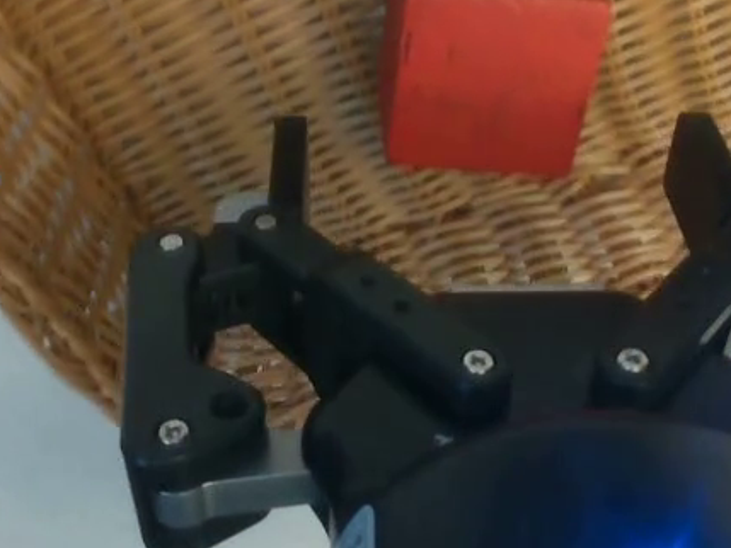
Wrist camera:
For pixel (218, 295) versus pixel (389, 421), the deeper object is pixel (218, 295).
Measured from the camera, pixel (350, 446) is 13.5 centimeters away.
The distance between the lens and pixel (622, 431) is 12.0 centimeters.
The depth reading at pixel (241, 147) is 32.3 centimeters.
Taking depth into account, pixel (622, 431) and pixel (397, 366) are 3.5 centimeters apart.
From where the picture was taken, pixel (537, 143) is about 24.8 centimeters away.
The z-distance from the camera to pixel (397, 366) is 14.3 centimeters.
